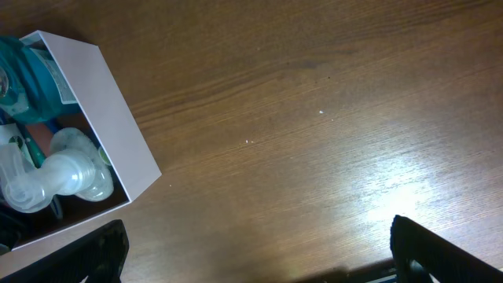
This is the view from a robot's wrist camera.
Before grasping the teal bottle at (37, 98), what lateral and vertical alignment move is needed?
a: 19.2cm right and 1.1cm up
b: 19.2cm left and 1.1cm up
b: 19.2cm left and 1.1cm up
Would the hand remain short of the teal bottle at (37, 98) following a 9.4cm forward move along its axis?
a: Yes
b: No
a: Yes
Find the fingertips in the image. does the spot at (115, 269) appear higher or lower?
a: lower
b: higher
a: lower
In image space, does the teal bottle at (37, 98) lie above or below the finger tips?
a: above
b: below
a: above
